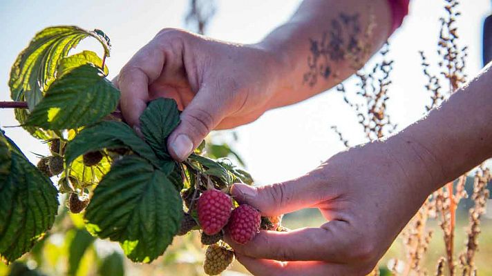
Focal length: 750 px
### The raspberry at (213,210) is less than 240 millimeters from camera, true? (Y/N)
N

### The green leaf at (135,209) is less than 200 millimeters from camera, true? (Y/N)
N

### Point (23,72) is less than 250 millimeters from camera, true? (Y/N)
N

